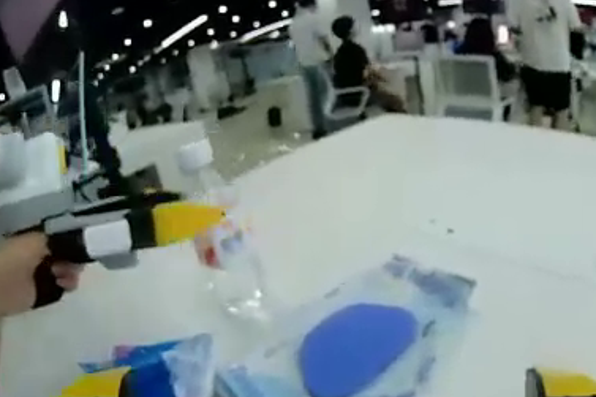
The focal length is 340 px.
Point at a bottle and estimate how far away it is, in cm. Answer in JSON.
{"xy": [228, 253], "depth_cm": 29.6}
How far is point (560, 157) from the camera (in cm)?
54.3
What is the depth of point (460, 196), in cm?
46.8
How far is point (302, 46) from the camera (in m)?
3.189
